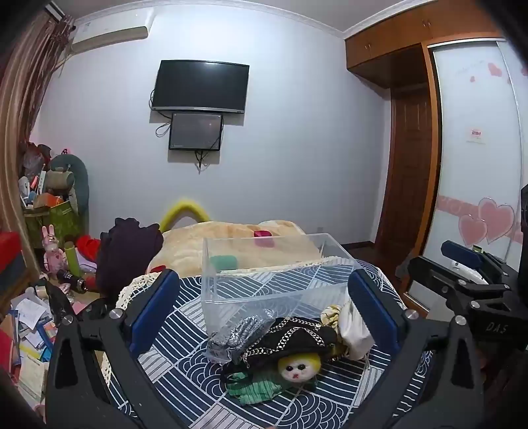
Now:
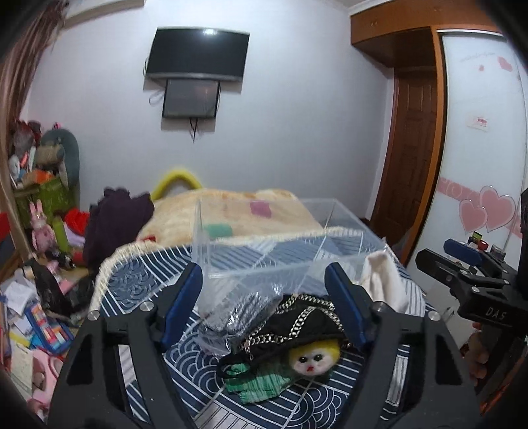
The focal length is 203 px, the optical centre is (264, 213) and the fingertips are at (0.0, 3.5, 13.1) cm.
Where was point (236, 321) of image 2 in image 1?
[236, 337]
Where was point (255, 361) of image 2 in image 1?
[251, 369]
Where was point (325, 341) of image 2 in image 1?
[306, 353]
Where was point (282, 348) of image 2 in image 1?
[272, 358]
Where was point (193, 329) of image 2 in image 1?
[201, 345]
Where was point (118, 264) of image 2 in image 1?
[136, 291]
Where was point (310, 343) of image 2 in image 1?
[293, 355]
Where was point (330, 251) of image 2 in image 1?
[323, 280]
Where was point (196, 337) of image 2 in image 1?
[204, 351]
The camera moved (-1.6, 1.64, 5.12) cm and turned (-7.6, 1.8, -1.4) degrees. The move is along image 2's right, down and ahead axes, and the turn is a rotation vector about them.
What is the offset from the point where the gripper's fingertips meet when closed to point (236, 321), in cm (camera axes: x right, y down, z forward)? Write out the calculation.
Same point in image 1: (236, 337)
Lens distortion: too large to triangulate
Depth by eye: about 16.1 cm
Right of the camera: about -2.5 cm
Down from the camera: about 9.6 cm
Offset = (right, down, depth) - fingertips = (-2.5, 9.6, 16.1) - (0.0, 3.5, 13.1) = (-2.5, 6.1, 3.0) cm
Would closing now pinch that exact spot? no
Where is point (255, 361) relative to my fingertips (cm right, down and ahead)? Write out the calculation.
Same point in image 1: (251, 369)
Lens distortion: too large to triangulate
Depth by eye: about 14.1 cm
Right of the camera: about -0.7 cm
Down from the camera: about 12.8 cm
Offset = (right, down, depth) - fingertips = (-0.7, 12.8, 14.1) - (0.0, 3.5, 13.1) = (-0.7, 9.3, 1.0) cm
Would closing now pinch that exact spot? no
